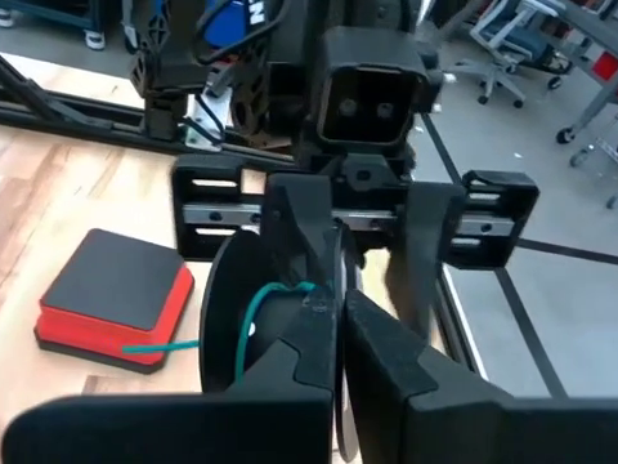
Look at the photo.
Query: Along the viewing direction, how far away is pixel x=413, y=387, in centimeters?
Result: 6.0
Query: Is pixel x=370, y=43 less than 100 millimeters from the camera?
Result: no
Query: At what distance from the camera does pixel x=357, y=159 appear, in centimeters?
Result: 21.2
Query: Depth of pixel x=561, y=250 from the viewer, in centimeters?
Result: 205.6
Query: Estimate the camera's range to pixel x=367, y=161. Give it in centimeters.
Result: 21.1
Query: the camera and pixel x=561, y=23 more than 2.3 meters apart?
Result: yes
